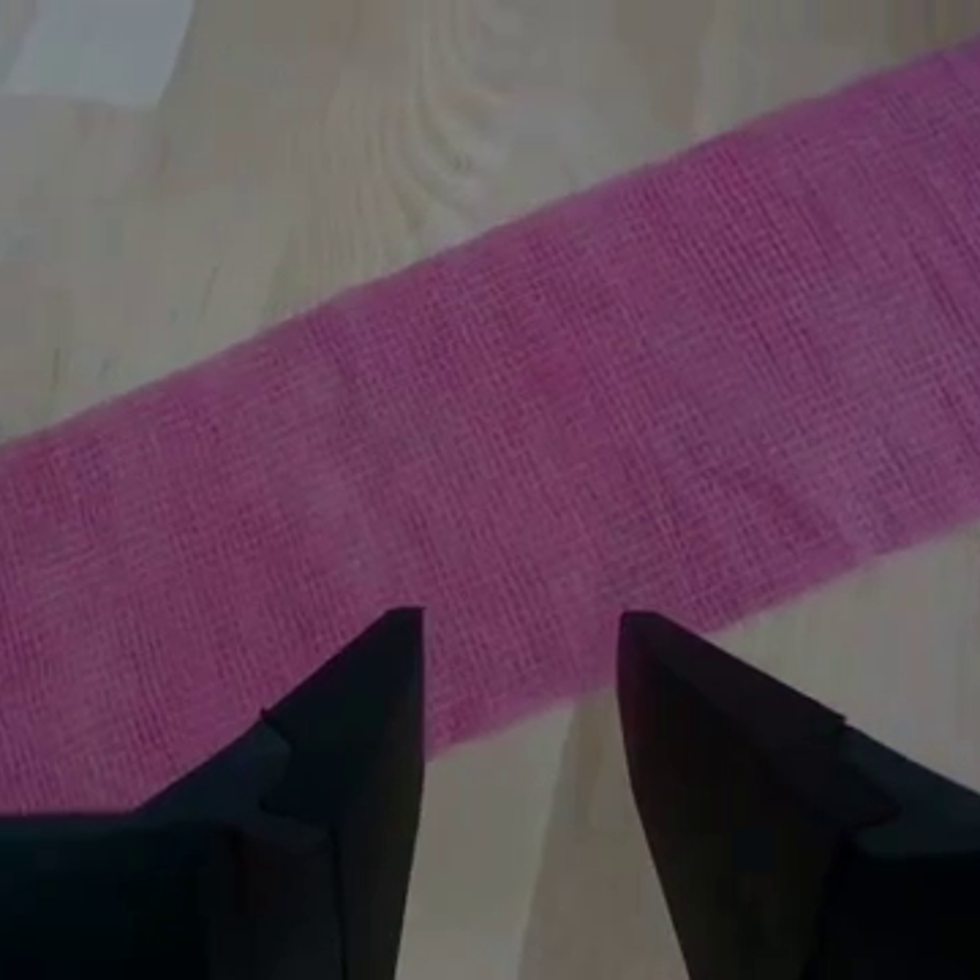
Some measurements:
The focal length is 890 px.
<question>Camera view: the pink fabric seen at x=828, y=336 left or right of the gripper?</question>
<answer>right</answer>
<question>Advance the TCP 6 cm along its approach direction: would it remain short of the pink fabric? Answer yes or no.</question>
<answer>yes</answer>
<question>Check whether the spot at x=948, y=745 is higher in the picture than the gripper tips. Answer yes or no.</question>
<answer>no</answer>
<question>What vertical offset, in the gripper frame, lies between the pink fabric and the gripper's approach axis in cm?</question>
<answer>up by 2.1 cm</answer>
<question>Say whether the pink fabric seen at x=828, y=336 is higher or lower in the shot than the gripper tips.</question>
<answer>higher</answer>
